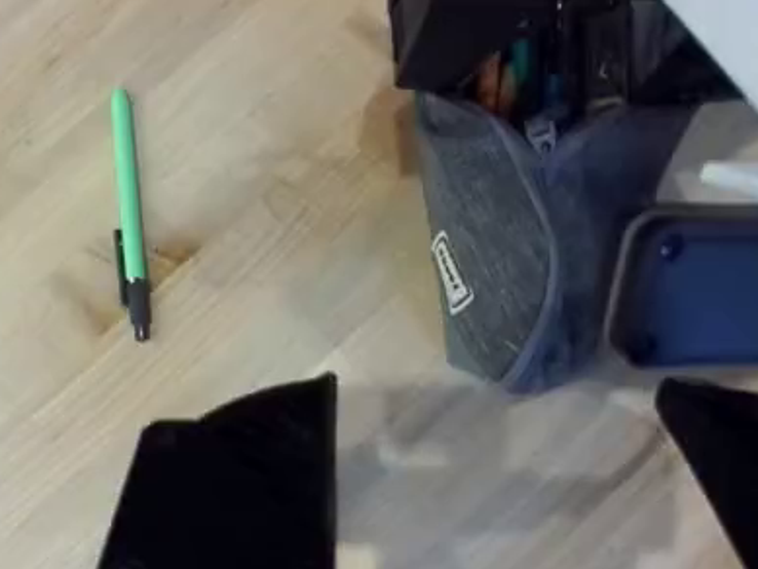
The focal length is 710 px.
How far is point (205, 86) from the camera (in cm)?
40.5
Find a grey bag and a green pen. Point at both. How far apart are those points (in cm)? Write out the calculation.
Grey bag: at (532, 211), depth ~ 29.6 cm
Green pen: at (131, 252), depth ~ 38.5 cm
Offset in the image plane ~ 19.3 cm
Depth offset = 38.5 - 29.6 = 8.9 cm
Distance = sqrt(offset in the image plane**2 + depth offset**2) = sqrt(19.3**2 + 8.9**2) = 21.3 cm
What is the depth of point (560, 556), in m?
0.355
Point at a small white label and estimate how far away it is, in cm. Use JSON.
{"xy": [458, 295], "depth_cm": 34.4}
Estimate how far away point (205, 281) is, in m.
0.388
